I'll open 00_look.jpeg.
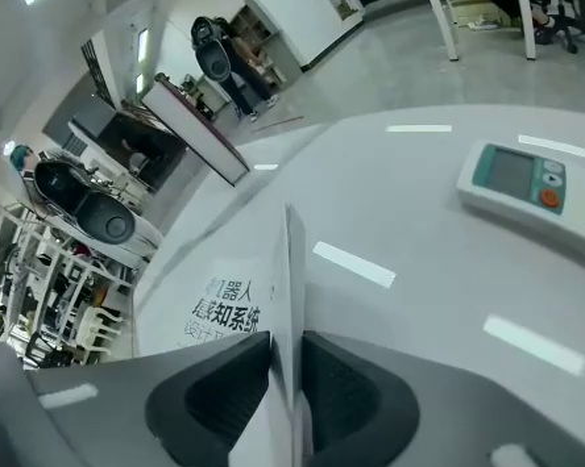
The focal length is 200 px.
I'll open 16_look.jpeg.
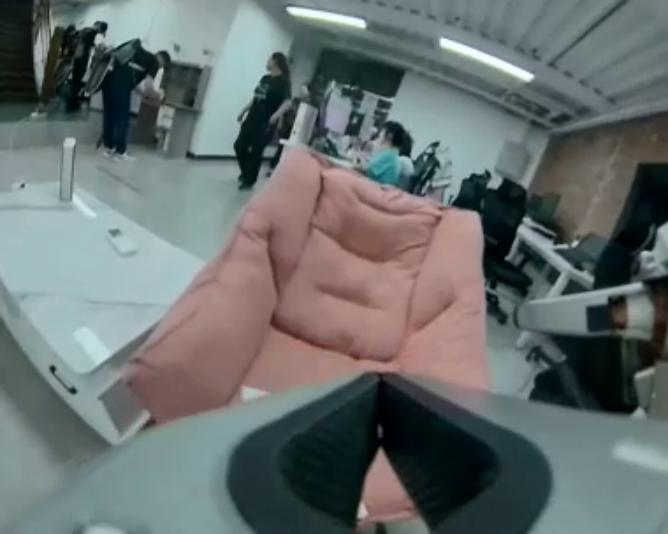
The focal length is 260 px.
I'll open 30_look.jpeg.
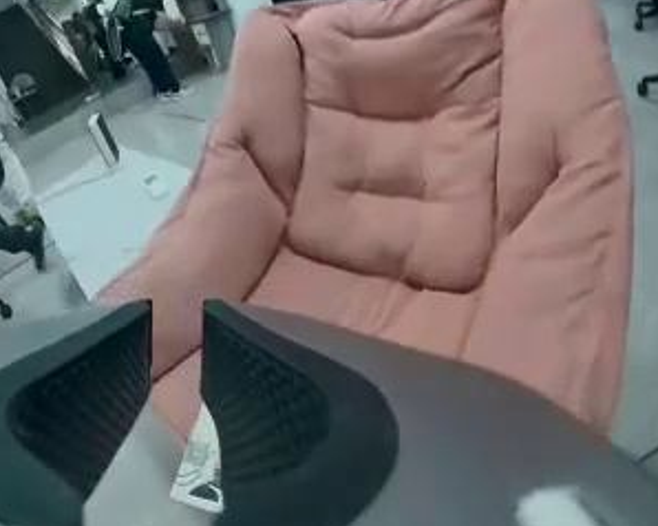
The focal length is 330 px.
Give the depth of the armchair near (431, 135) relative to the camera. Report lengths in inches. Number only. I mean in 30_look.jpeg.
21.8
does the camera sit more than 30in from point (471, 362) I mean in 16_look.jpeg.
no
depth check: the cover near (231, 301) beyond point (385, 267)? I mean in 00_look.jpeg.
yes
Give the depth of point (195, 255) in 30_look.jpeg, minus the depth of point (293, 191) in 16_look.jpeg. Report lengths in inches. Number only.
-5.9
